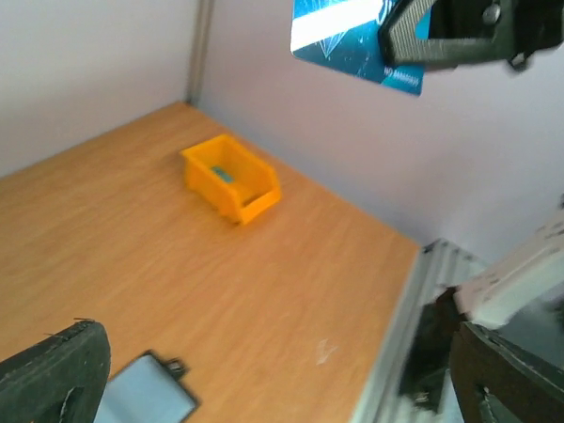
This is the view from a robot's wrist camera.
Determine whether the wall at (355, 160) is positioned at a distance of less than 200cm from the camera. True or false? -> true
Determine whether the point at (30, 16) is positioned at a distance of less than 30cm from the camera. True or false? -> false
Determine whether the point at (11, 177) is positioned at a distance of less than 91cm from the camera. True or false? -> true
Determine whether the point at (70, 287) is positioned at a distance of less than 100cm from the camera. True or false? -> true
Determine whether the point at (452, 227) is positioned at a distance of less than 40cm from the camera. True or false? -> false
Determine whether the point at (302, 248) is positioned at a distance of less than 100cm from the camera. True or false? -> true
